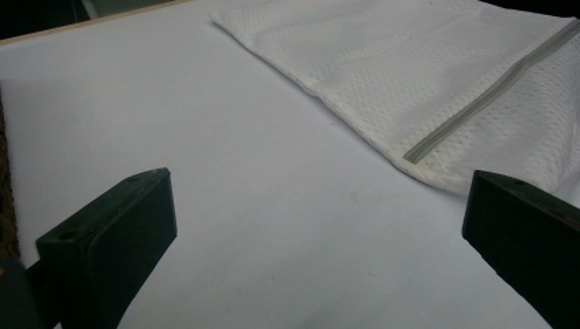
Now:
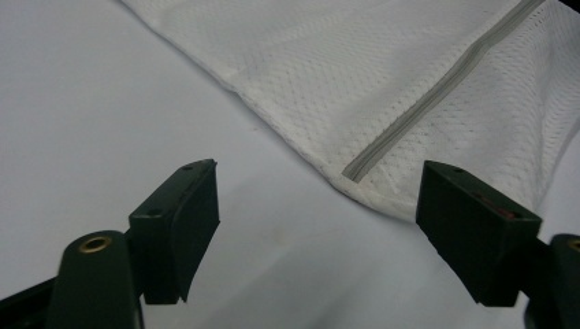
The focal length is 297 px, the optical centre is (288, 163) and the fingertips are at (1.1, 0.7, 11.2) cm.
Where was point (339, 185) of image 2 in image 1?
[400, 166]
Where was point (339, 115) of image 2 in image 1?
[400, 116]
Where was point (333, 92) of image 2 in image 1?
[394, 98]
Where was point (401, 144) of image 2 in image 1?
[451, 138]
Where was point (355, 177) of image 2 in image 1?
[413, 160]
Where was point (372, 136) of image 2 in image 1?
[427, 131]
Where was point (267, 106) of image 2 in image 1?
[343, 106]
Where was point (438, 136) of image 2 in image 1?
[482, 132]
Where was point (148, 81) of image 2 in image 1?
[248, 87]
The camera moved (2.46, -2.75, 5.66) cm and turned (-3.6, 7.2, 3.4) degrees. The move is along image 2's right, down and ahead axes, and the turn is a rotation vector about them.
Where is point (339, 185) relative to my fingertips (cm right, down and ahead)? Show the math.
In image 1: (400, 166)
Lens distortion: small
Without the rotation = (400, 166) rotated by (3.6, -7.2, -3.4) degrees = (359, 142)
Disparity in y = 142 - 185 = -43 px
Pixels from centre = 142 - 163 = -21 px
Depth = (focal length * move down - pixels from centre * move ahead) / disparity = (297 * (-2.75) - (-21) * 5.66) / (-43) = (-816.75 - (-118.86)) / (-43) = -697.89 / (-43) = 16.2 cm
Right of the camera = (x - centre x) * depth / focal length = (339 - 288) * 16.2 / 297 = 2.8 cm
Down from the camera = (y - centre y) * depth / focal length = (185 - 163) * 16.2 / 297 = 1.2 cm
From the fingertips = (right, down, depth) - fingertips = (2.8, 1.2, 16.2) - (1.1, 0.7, 11.2) = (1.7, 0.5, 5.0) cm
Is that point where the fingertips would close? no
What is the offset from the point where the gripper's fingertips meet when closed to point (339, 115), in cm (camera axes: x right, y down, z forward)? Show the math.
In image 1: (400, 116)
Lens distortion: small
Without the rotation = (400, 116) rotated by (3.6, -7.2, -3.4) degrees = (357, 93)
Disparity in y = 93 - 115 = -22 px
Pixels from centre = 93 - 163 = -70 px
Depth = (focal length * move down - pixels from centre * move ahead) / disparity = (297 * (-2.75) - (-70) * 5.66) / (-22) = (-816.75 - (-396.2)) / (-22) = -420.55 / (-22) = 19.1 cm
Right of the camera = (x - centre x) * depth / focal length = (339 - 288) * 19.1 / 297 = 3.3 cm
Down from the camera = (y - centre y) * depth / focal length = (115 - 163) * 19.1 / 297 = -3.1 cm
From the fingertips = (right, down, depth) - fingertips = (3.3, -3.1, 19.1) - (1.1, 0.7, 11.2) = (2.2, -3.8, 7.9) cm
Is that point where the fingertips would close? no
